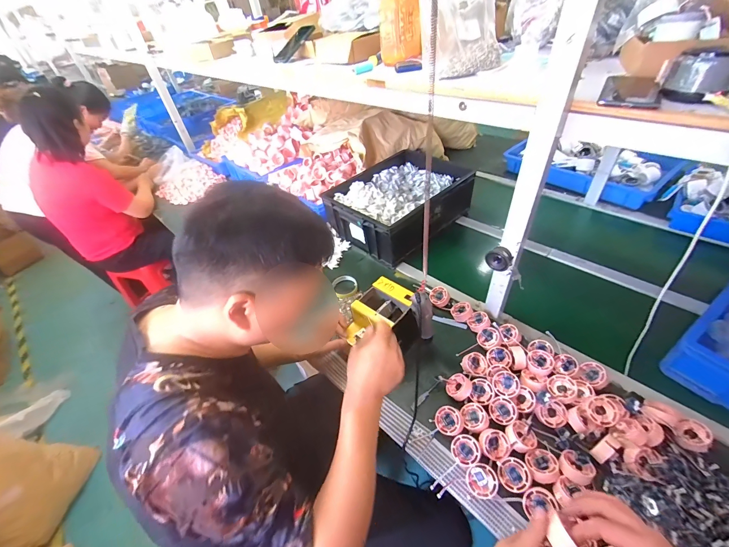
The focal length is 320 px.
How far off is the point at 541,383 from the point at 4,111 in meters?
2.867

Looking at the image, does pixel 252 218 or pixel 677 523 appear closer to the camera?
pixel 252 218

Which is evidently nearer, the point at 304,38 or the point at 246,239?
the point at 246,239

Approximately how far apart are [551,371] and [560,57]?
0.614 m

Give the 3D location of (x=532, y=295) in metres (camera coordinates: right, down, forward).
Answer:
(0.640, 0.084, 1.202)

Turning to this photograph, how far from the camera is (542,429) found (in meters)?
0.653

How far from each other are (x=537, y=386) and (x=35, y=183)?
6.483ft

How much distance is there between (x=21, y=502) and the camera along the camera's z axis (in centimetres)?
110.1

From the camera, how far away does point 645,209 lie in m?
1.163

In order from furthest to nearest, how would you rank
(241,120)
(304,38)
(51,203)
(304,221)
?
(241,120) > (51,203) > (304,38) > (304,221)

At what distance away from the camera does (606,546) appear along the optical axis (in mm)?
335

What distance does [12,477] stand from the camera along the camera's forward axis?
109.8cm

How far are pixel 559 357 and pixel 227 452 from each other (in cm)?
71.9

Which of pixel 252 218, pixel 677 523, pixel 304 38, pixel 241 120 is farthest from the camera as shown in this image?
pixel 241 120

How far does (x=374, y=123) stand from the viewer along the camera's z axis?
1322 millimetres

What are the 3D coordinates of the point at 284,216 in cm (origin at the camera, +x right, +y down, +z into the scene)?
(-10.1, -7.2, 39.7)

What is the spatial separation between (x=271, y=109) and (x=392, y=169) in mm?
970

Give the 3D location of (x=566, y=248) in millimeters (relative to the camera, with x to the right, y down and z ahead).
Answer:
(832, -104, 1304)

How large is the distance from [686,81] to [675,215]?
83.6 centimetres

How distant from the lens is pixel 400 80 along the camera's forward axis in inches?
29.00

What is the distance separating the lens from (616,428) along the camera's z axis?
61.2cm

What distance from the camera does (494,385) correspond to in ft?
2.290
